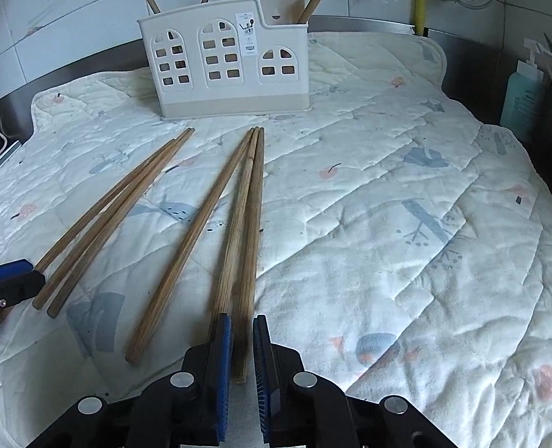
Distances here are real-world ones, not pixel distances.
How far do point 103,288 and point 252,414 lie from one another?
0.376 ft

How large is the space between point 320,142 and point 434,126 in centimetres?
15.6

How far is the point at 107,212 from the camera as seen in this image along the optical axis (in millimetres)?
205

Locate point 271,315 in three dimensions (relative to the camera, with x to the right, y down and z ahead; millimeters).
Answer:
(-2, 43, 137)

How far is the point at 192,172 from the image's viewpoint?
0.240 metres

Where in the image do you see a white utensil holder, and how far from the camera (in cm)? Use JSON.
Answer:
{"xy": [225, 61], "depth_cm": 29.7}

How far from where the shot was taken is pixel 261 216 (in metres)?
0.192

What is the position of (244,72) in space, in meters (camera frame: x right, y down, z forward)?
(-0.031, -0.174, 0.306)

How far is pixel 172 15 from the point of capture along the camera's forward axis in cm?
25.8

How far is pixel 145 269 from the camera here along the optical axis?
0.537 feet

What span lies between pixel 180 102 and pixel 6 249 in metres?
0.262

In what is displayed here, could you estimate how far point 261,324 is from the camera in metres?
0.110

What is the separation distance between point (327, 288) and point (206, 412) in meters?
0.097

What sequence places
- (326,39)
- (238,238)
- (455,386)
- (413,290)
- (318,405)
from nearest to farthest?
(318,405)
(455,386)
(413,290)
(238,238)
(326,39)

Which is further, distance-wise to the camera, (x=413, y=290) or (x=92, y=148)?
(x=92, y=148)

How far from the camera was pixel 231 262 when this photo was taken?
161 mm

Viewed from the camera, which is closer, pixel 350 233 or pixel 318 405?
pixel 318 405

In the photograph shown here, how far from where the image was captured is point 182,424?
0.056 metres
